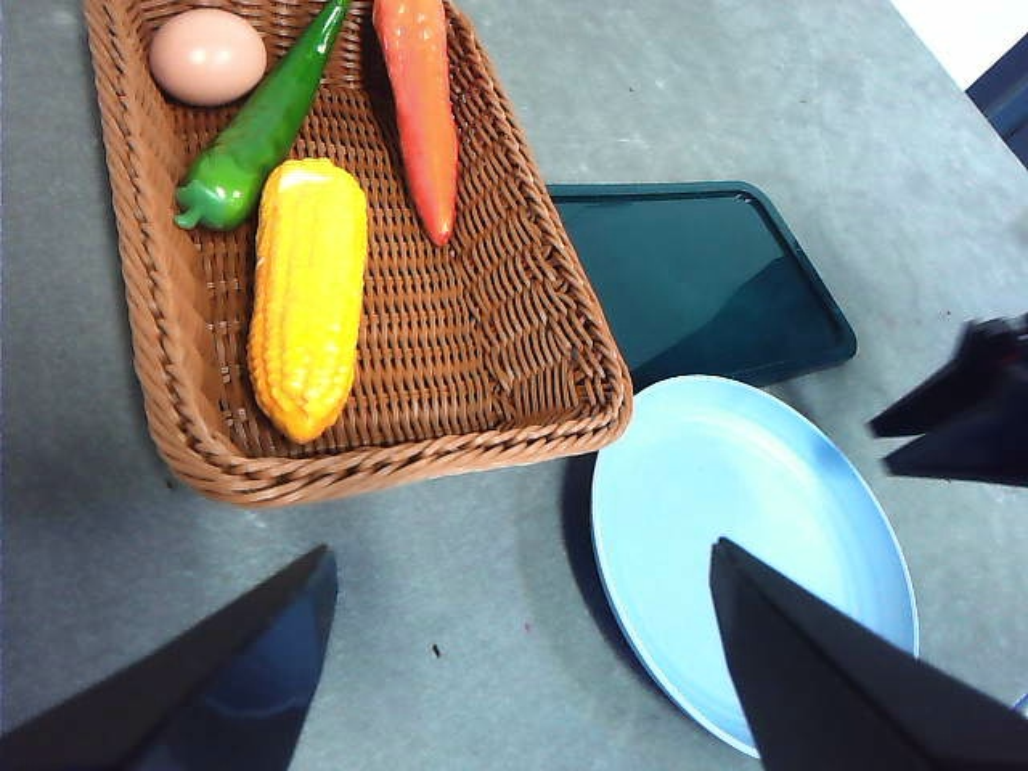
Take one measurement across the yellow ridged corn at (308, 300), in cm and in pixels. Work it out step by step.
Actual span ≈ 4.1 cm
Endpoints: (255, 296), (359, 304)
Apparent span = √((359 - 255)² + (304 - 296)²) = 104 px
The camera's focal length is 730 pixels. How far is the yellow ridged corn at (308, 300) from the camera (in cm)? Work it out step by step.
Distance = focal length · actual span / apparent span = 730 · 4.1 / 104 = 28.8 cm
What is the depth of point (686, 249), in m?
0.52
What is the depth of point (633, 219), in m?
0.51
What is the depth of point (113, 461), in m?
0.29
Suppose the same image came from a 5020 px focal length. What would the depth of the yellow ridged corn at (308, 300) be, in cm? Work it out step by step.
Distance = focal length · actual span / apparent span = 5020 · 4.1 / 104 = 197.9 cm
